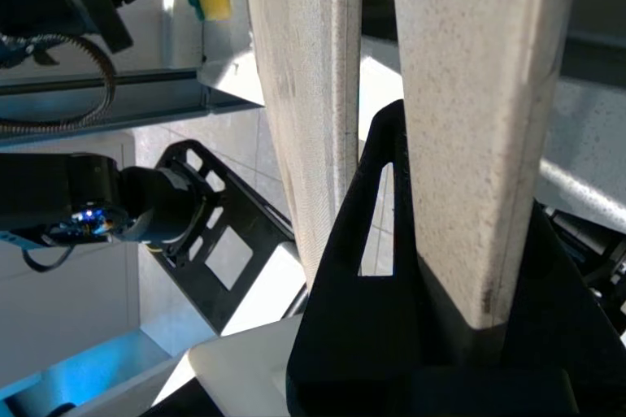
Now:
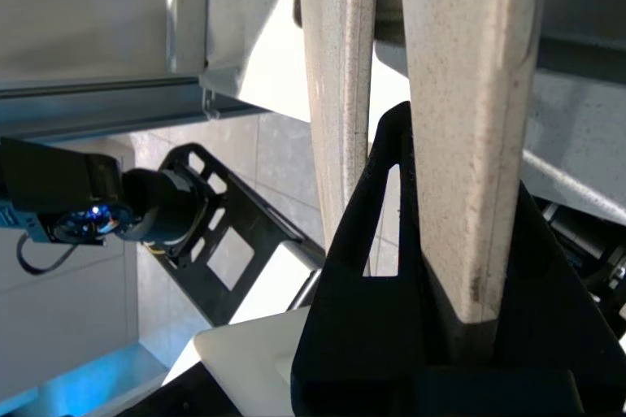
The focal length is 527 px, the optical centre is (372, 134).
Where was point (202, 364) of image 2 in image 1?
[196, 381]
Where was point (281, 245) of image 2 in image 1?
[280, 246]
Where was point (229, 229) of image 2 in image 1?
[227, 228]
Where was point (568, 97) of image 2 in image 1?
[577, 103]
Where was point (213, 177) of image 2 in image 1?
[211, 175]
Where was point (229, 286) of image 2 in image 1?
[228, 285]
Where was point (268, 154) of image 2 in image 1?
[269, 144]
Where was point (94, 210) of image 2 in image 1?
[88, 213]
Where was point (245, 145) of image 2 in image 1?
[245, 134]
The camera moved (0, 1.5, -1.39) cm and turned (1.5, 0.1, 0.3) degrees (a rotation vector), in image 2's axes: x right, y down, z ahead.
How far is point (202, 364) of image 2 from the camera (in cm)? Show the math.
In image 1: (196, 381)
Lens distortion: small
Without the rotation = (196, 381) rotated by (-1.5, -0.1, -0.3) degrees = (194, 399)
Shift in y = 399 - 364 = 35 px
Pixels from centre = 399 - 134 = 265 px
Depth = (focal length × move down - pixels from centre × move ahead) / shift = (527 × 1.5 - 265 × (-1.39)) / 35 = (790.5 - (-368.35)) / 35 = 1158.85 / 35 = 33.1 cm
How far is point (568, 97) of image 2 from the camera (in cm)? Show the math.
In image 1: (577, 103)
Lens distortion: small
Without the rotation = (577, 103) rotated by (-1.5, -0.1, -0.3) degrees = (576, 116)
Shift in y = 116 - 97 = 19 px
Pixels from centre = 116 - 134 = -18 px
Depth = (focal length × move down - pixels from centre × move ahead) / shift = (527 × 1.5 - (-18) × (-1.39)) / 19 = (790.5 - 25.02) / 19 = 765.48 / 19 = 40.3 cm
